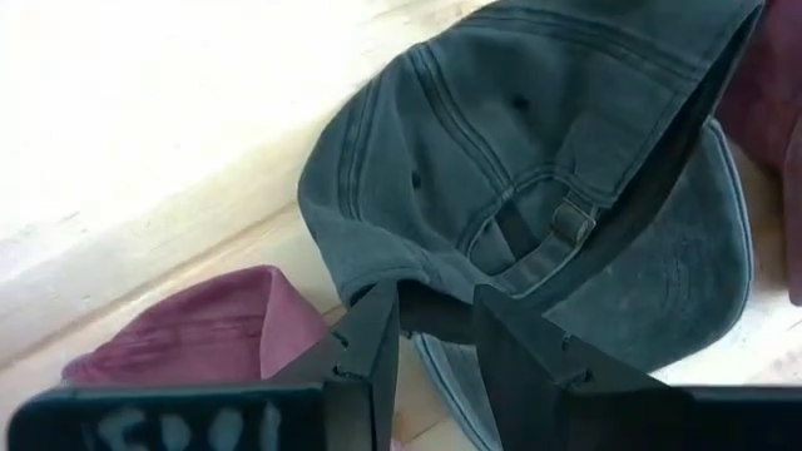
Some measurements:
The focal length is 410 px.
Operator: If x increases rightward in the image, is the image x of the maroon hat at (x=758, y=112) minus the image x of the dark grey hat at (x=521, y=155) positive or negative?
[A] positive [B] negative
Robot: A
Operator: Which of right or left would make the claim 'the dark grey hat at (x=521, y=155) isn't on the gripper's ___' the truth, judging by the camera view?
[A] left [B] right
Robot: A
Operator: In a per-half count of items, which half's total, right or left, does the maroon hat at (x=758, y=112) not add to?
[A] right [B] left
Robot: B
